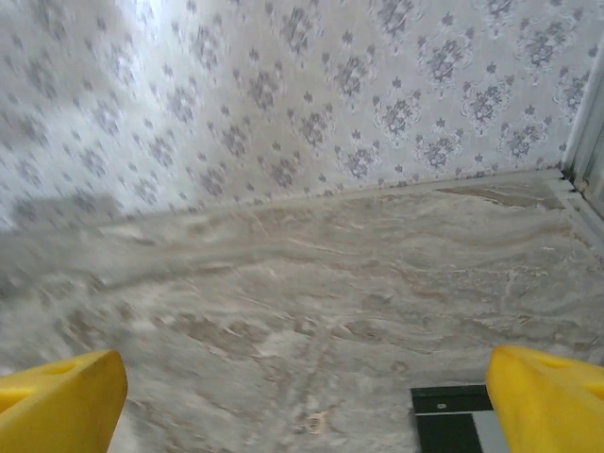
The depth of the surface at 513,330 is 35.0 cm.
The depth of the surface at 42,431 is 6.7 cm.
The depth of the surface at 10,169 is 54.4 cm.
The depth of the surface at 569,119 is 44.8 cm.
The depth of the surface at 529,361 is 7.9 cm.
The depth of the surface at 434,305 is 38.7 cm.
